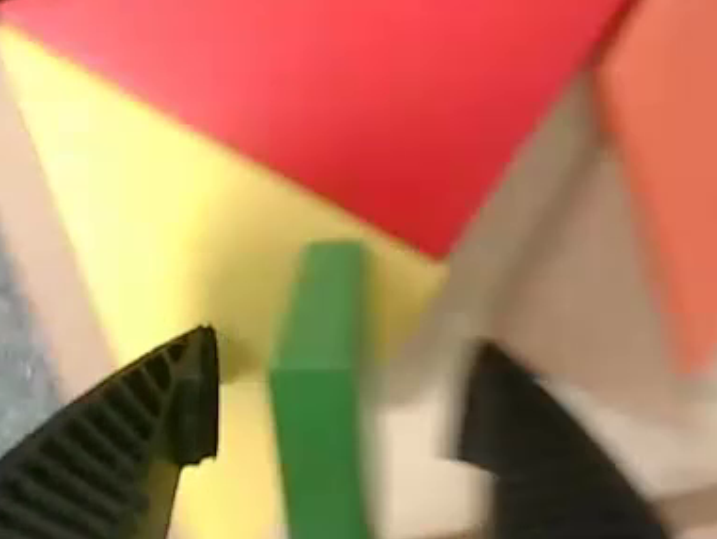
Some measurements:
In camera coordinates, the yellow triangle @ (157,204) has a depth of 12.6 centimeters.
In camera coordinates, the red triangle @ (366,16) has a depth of 11.6 centimeters.
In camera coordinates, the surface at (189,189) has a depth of 12.5 centimeters.
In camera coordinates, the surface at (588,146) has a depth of 13.0 centimeters.
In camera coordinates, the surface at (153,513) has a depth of 9.9 centimeters.
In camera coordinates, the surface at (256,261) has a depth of 12.9 centimeters.
